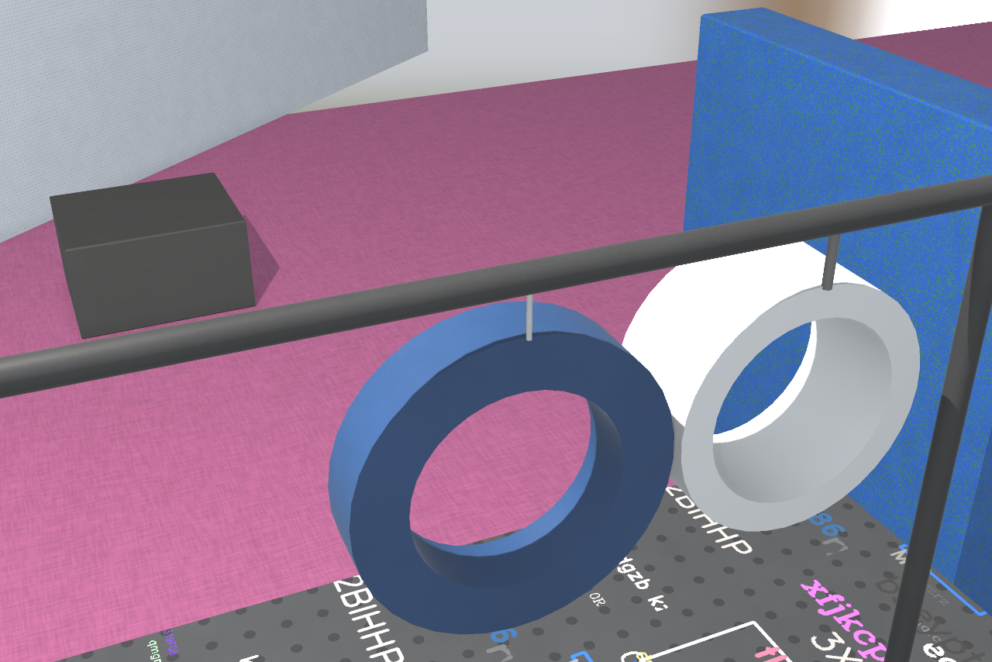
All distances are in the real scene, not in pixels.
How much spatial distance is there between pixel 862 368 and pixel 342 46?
4.49m

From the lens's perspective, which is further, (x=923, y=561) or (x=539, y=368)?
(x=923, y=561)

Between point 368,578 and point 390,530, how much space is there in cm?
1.8

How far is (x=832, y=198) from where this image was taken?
1.92 meters

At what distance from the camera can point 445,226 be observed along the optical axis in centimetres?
351.8

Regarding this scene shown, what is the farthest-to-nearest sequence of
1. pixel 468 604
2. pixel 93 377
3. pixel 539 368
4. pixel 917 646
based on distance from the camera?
pixel 917 646
pixel 468 604
pixel 539 368
pixel 93 377

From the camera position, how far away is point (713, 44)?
7.053 ft

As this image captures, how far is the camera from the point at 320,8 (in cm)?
451.4

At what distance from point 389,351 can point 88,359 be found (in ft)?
8.39

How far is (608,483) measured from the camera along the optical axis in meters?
0.40

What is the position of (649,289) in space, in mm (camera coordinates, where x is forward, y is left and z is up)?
(3141, -418, 113)

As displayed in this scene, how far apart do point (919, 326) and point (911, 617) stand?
4.584 feet

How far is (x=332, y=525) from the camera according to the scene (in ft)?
7.36

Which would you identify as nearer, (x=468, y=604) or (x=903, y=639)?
(x=468, y=604)

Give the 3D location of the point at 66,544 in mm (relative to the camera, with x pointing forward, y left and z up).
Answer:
(2193, 819, -407)

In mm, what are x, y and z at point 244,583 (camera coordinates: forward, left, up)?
(2096, 458, -459)

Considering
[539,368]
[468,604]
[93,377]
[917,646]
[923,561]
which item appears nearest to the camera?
[93,377]

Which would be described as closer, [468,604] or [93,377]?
[93,377]

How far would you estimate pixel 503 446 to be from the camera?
2481mm

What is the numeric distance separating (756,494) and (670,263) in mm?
121

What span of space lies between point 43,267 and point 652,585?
2.95 metres

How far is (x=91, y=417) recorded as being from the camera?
101.70 inches

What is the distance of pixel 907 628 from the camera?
49.0 centimetres
